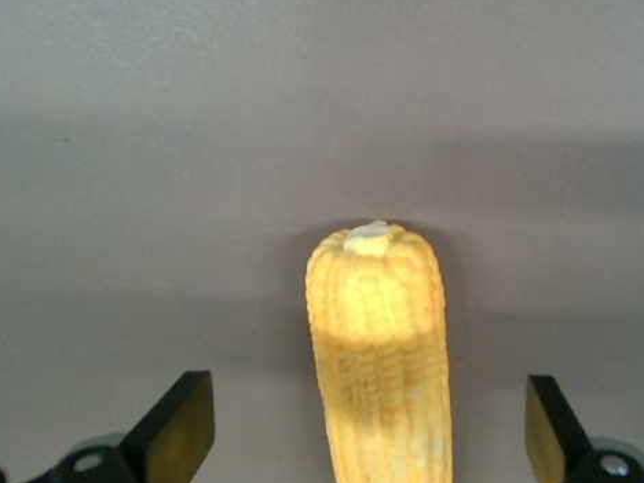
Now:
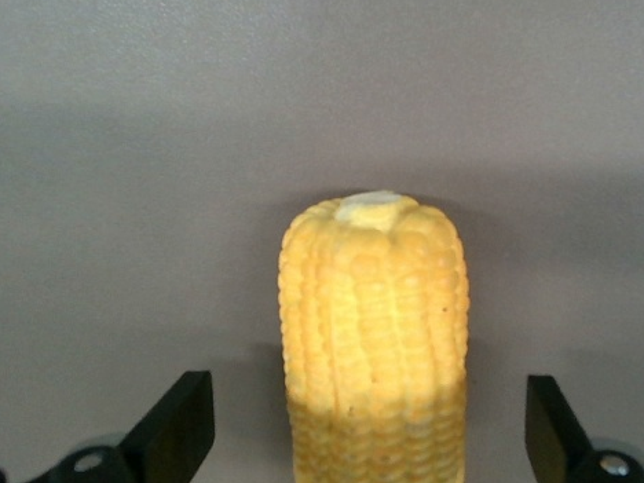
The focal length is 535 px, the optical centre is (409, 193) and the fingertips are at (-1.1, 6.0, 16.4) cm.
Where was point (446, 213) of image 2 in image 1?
[425, 237]
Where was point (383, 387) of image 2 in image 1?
[385, 366]
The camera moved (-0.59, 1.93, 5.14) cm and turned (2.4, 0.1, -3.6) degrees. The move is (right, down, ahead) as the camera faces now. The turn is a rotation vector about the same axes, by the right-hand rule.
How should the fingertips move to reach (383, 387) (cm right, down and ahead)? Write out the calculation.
In image 1: (385, 366)
Lens distortion: small, but the point shifts too little to triangulate reliably
Estimated depth ≈ 12.7 cm
Right of the camera = (x - centre x) × depth / focal length = (383 - 409) × 12.7 / 535 = -0.6 cm
Down from the camera = (y - centre y) × depth / focal length = (387 - 193) × 12.7 / 535 = 4.6 cm
From the fingertips = (right, down, depth) - fingertips = (-0.6, 4.6, 12.7) - (-1.1, 6.0, 16.4) = (0.5, -1.4, -3.7) cm
If I closed now, would that point be between the fingertips? maybe
